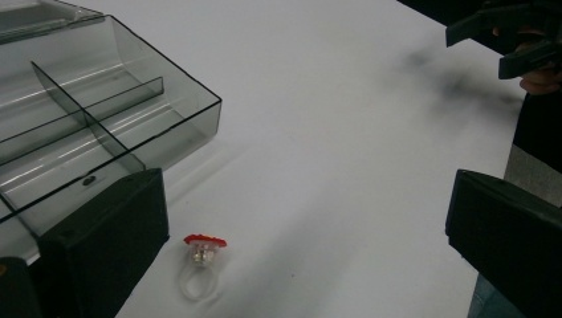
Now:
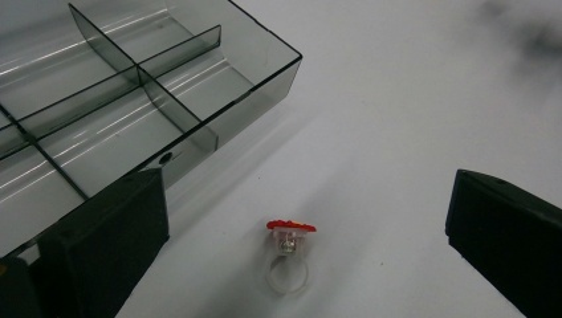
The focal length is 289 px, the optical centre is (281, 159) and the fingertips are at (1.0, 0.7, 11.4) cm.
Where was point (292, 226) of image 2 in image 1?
[203, 239]
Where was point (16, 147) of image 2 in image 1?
out of view
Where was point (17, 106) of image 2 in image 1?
out of view
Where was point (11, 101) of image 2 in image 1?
out of view
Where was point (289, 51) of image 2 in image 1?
[212, 96]
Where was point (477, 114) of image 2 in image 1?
[397, 146]
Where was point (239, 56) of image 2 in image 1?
[178, 101]
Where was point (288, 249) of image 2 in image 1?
[198, 259]
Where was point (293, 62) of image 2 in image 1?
[213, 105]
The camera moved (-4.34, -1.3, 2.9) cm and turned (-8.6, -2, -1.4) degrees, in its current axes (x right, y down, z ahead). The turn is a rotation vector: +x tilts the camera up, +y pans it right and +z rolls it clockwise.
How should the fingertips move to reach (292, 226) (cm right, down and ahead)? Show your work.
In image 1: (203, 239)
Lens distortion: small
Without the rotation = (203, 239) rotated by (8.6, 2, 1.4) degrees = (214, 192)
Parallax in x = 214 − 292 = -78 px
Pixels from centre = 214 − 281 = -67 px
Depth = (focal length × move right − pixels from centre × move ahead) / parallax = (289 × (-4.34) − (-67) × 2.9) / (-78) = (-1254.26 − (-194.3)) / (-78) = -1059.96 / (-78) = 13.6 cm
Right of the camera = (x − centre x) × depth / focal length = (292 − 281) × 13.6 / 289 = 0.5 cm
Down from the camera = (y − centre y) × depth / focal length = (226 − 159) × 13.6 / 289 = 3.2 cm
Offset = (right, down, depth) − fingertips = (0.5, 3.2, 13.6) − (1.0, 0.7, 11.4) = (-0.5, 2.5, 2.2) cm
Would closing now pinch that exact spot? no
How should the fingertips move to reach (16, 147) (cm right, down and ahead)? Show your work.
In image 1: out of view, so can't triangulate
Estimated depth ≈ 13.2 cm
Right of the camera = (x − centre x) × depth / focal length = (16 − 281) × 13.2 / 289 = -12.1 cm
Down from the camera = (y − centre y) × depth / focal length = (147 − 159) × 13.2 / 289 = -0.5 cm
Offset = (right, down, depth) − fingertips = (-12.1, -0.5, 13.2) − (1.0, 0.7, 11.4) = (-13.1, -1.2, 1.8) cm
Would closing now pinch that exact spot? no
